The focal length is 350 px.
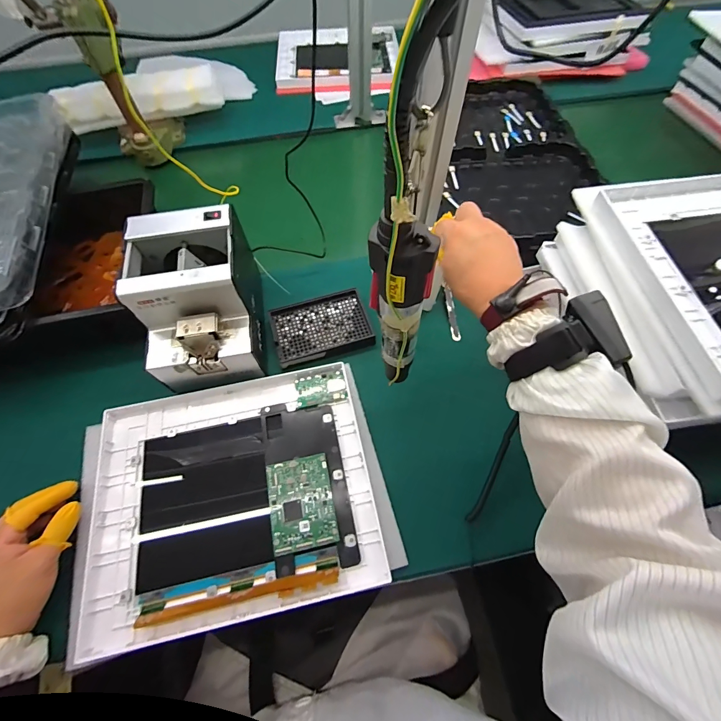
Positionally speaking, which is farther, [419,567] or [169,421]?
[169,421]

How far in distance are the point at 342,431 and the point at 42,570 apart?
1.109 feet

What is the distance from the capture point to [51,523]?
0.383 meters

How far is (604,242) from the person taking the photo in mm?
406

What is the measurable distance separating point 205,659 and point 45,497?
0.365 metres

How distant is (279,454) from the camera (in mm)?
432

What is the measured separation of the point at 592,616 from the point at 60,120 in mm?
975

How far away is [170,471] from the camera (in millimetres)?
1349

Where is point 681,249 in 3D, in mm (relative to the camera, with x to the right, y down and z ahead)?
(857, -297, 936)

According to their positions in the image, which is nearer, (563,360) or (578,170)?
(563,360)

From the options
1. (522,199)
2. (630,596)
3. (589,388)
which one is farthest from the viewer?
(522,199)

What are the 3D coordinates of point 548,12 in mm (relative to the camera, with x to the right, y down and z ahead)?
(442, -816, 823)

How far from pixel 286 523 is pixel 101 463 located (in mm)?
244

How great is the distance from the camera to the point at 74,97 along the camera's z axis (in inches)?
30.29

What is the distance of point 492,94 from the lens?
0.784 m

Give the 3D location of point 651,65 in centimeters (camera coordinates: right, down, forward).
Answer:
(68.4, -69.3, 82.4)

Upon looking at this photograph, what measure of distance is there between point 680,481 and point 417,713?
28.8 centimetres

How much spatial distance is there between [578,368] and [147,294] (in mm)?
433

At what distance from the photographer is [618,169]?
971mm

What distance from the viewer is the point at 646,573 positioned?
0.202 meters

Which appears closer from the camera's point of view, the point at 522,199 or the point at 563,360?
the point at 563,360

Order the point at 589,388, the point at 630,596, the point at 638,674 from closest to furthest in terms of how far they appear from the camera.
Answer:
the point at 638,674 < the point at 630,596 < the point at 589,388

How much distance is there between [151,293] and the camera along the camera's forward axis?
38.7 centimetres
